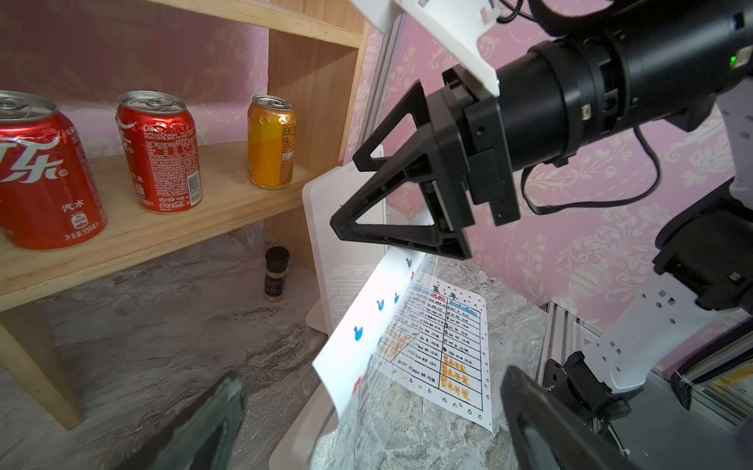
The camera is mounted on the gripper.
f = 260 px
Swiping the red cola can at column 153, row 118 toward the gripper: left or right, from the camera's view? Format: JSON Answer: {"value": "right"}
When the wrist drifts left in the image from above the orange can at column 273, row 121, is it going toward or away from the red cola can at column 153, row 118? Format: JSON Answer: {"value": "toward"}
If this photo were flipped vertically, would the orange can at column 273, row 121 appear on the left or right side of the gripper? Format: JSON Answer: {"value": "left"}
